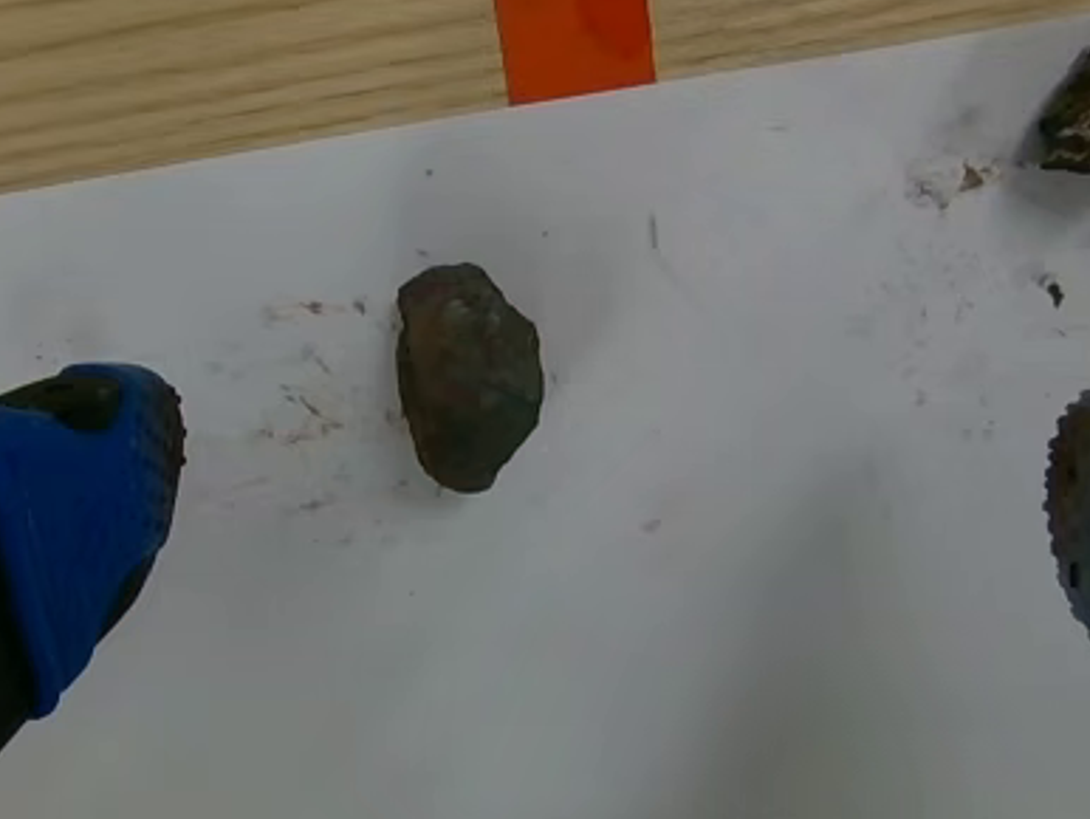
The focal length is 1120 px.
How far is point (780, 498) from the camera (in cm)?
17.3
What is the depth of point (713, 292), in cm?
16.4
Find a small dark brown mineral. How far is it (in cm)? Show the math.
Location: (470, 357)
Edge pixels: (455, 267), (485, 488)
Span in the image = √((485 - 455)² + (488 - 267)²) = 223 px
True span ≈ 3.1 cm
Distance from the camera = focal length × true span / span in the image = 1120 × 3.1 / 223 = 15.6 cm
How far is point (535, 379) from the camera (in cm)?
15.2
